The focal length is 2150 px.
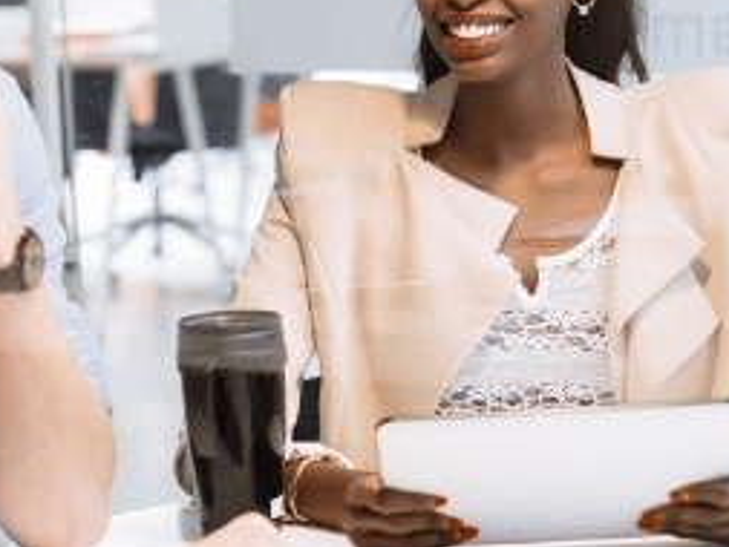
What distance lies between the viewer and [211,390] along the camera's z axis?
1806 mm

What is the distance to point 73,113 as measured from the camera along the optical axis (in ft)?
6.96

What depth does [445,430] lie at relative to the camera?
1681mm

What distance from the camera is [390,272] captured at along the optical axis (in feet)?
7.32

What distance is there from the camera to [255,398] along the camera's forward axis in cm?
181

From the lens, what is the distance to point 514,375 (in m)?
2.19

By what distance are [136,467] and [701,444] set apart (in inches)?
22.3

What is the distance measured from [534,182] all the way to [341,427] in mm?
329

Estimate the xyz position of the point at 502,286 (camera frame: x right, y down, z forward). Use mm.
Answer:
(144, 13, 2231)

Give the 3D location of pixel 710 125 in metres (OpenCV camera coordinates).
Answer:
(0.37, -0.16, 2.29)

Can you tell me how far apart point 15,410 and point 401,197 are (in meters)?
0.71

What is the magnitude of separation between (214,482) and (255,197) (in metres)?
0.55

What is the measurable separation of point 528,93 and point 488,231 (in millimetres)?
151

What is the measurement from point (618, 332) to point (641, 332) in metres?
0.02

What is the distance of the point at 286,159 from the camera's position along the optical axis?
231 centimetres

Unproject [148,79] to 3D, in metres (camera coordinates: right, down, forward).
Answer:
(-0.22, -0.20, 2.27)

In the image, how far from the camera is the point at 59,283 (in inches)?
65.9

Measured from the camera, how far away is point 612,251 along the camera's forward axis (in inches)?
87.2
